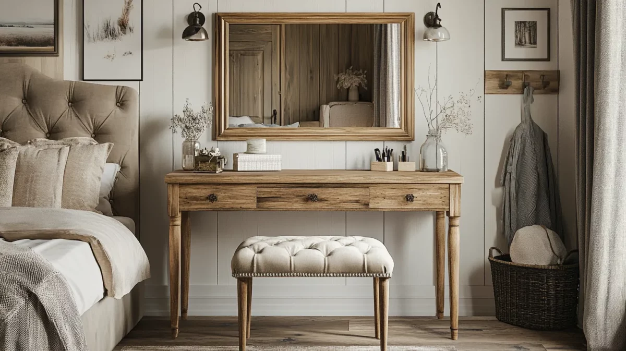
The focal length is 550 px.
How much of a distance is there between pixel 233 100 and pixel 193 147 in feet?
1.22

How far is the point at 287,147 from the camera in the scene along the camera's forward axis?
10.1ft

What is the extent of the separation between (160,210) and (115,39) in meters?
0.99

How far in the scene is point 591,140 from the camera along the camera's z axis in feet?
8.07

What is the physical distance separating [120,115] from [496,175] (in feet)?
6.90

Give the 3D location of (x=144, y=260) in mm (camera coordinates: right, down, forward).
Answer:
(-800, 403, 2586)

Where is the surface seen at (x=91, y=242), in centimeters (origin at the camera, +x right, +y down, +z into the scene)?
(-85, 26, 209)

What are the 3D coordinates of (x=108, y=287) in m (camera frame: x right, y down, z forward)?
(-0.81, 0.44, 2.16)

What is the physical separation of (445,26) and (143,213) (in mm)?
2001

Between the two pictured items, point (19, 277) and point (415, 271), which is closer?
point (19, 277)

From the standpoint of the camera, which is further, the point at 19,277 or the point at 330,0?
the point at 330,0

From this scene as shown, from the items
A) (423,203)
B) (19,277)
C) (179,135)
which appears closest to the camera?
(19,277)

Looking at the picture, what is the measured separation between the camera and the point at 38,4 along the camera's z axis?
3020 mm

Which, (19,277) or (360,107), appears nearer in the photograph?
(19,277)

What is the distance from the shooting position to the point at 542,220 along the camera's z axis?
296cm

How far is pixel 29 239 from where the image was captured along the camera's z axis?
6.72ft

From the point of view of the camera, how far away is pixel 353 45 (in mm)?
3041

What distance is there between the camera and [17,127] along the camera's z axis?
292 cm

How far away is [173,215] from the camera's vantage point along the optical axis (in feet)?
8.50

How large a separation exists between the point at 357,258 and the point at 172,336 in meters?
1.06

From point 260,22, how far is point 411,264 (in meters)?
1.60

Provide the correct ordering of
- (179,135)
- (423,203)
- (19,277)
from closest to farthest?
(19,277), (423,203), (179,135)

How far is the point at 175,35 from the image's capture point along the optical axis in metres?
3.05
